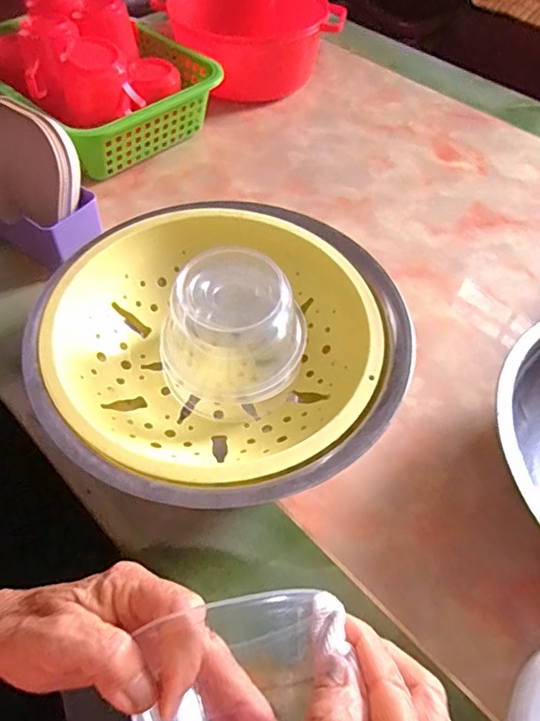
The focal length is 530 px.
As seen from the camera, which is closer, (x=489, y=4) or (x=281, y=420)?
(x=281, y=420)

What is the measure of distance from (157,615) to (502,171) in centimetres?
63.1

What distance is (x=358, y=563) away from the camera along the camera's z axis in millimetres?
371

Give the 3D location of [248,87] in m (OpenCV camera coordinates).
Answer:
(-0.028, -0.365, 0.695)

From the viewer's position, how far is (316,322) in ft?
1.550

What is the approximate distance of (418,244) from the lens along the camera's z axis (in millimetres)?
566

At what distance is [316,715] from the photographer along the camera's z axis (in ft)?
0.703

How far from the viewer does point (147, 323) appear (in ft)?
1.564

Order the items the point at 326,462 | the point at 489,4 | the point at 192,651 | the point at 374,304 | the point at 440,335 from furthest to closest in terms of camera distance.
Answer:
the point at 489,4 > the point at 440,335 > the point at 374,304 > the point at 326,462 > the point at 192,651

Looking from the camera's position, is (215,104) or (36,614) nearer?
(36,614)

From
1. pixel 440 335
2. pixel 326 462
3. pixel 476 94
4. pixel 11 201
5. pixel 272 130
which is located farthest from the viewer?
pixel 476 94

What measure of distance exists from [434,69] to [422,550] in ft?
2.399

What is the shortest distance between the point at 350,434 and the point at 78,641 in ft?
0.653

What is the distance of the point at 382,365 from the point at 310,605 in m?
0.189

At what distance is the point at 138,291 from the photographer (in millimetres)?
475

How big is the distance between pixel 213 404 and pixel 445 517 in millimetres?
196

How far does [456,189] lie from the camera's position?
62.6 centimetres

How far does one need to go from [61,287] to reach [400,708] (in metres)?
0.357

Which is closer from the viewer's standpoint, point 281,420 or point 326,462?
point 326,462

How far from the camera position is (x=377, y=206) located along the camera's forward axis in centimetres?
60.1

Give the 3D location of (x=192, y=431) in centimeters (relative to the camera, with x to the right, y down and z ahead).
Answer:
(-6.2, 5.6, 42.3)

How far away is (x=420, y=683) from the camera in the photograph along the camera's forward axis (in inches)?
9.77

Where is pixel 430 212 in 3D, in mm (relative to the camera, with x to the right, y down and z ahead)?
(182, -168, 599)
